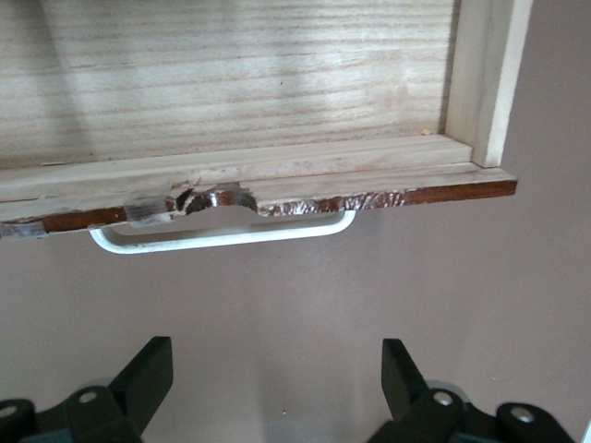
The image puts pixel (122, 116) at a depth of 22 centimetres.
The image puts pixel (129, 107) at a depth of 21 centimetres.
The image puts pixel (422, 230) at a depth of 40 centimetres.
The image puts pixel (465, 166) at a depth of 20 centimetres.
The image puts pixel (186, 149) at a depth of 23 centimetres.
